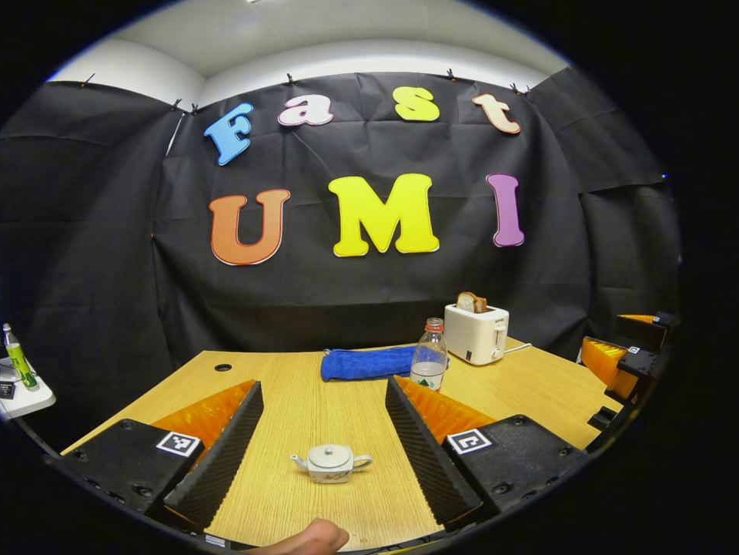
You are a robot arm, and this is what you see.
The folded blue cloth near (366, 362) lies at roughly 60 centimetres from the camera.
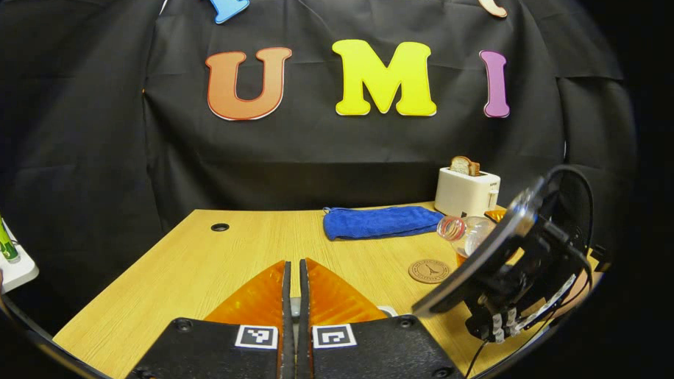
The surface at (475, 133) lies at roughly 72 centimetres from the camera.
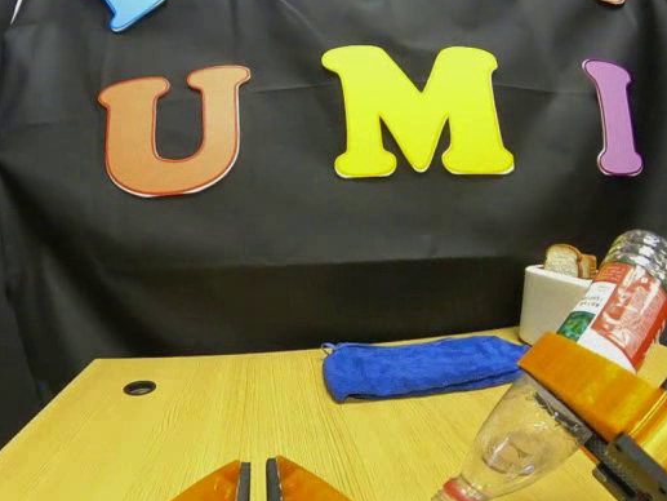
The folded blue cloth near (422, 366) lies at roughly 57 centimetres from the camera.
